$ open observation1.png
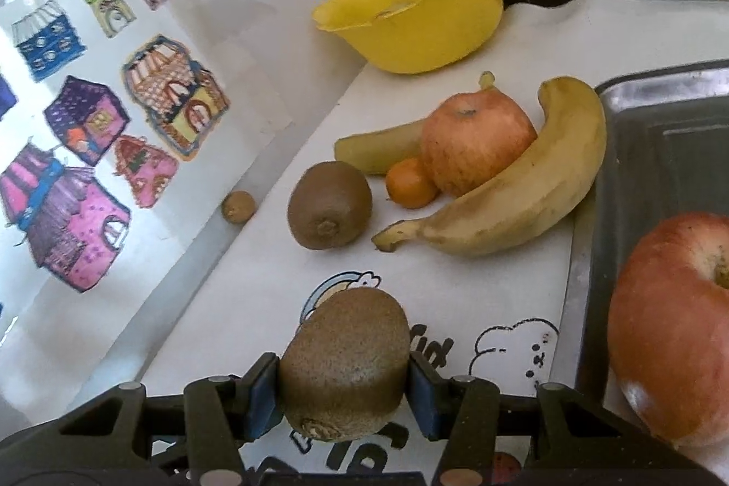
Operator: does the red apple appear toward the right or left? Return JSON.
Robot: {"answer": "right"}
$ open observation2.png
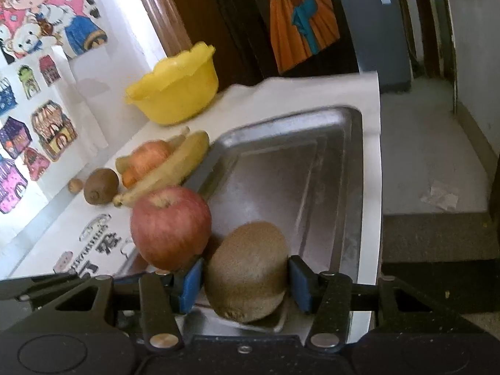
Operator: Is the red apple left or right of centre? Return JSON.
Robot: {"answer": "left"}
